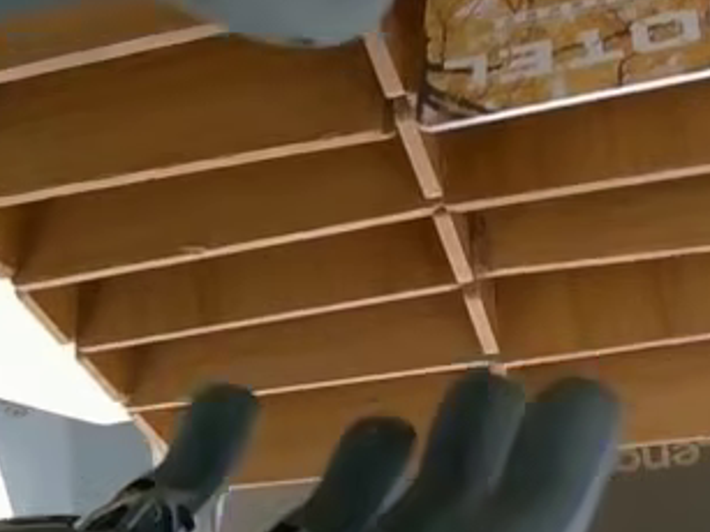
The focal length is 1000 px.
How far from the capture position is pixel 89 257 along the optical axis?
22.0 centimetres

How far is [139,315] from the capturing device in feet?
0.78

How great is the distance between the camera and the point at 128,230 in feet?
0.72

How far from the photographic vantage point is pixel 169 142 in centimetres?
19.8

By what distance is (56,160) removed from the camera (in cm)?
20.4

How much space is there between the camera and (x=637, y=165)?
0.19 metres

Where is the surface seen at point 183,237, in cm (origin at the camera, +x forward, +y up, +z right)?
(21.4, 0.6, -3.6)

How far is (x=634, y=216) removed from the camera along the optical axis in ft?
0.67

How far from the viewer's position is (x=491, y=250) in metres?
0.21

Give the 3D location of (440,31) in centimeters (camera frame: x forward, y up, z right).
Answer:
(15.1, 3.4, 1.3)

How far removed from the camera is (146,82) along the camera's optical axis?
0.20 metres

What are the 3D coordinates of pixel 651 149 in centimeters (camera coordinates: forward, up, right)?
(18.6, 2.1, 5.5)
